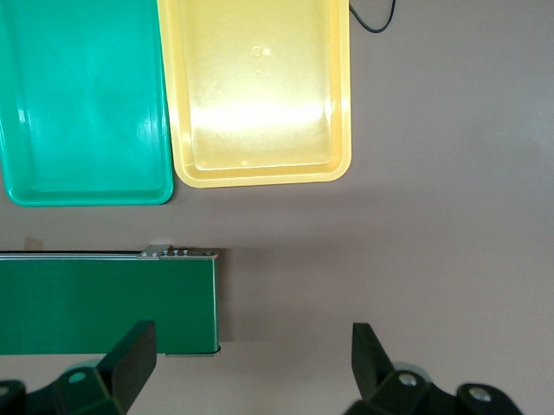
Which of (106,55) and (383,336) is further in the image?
(383,336)

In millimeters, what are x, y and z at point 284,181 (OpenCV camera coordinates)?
(8, -42, 510)

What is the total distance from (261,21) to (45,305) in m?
0.53

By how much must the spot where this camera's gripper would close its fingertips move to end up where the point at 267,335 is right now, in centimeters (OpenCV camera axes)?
(-0.9, 15.8, 41.4)

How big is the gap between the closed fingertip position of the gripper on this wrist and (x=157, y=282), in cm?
36.7

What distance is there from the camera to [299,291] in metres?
0.57

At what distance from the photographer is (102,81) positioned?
0.50 metres

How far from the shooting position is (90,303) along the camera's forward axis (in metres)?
0.49

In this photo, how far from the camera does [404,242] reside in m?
0.56

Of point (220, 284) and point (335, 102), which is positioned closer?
point (335, 102)

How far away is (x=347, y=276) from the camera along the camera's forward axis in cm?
56.3

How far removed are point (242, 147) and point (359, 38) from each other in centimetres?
24.0

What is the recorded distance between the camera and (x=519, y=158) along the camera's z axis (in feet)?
1.76

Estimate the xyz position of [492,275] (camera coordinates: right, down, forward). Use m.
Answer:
(0.366, 0.114, 0.570)

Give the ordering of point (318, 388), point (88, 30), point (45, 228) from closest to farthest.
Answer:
1. point (88, 30)
2. point (45, 228)
3. point (318, 388)

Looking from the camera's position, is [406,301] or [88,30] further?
[406,301]

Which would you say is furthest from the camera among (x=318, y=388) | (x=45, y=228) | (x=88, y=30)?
(x=318, y=388)

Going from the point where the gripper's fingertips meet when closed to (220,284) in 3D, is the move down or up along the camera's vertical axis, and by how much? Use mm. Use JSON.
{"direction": "down", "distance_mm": 66}

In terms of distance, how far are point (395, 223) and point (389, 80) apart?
0.738 ft

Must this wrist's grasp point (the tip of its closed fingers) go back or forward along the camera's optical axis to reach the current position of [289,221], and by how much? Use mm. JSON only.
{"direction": "forward", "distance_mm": 381}

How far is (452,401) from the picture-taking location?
0.10 m

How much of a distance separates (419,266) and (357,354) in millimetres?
473

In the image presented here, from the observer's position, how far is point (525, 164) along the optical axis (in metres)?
0.54

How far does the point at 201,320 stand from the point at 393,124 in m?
0.42

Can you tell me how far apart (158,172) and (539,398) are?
0.79 meters

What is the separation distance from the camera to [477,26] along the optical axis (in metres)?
0.50

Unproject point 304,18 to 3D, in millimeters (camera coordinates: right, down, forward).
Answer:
(37, -281, 490)
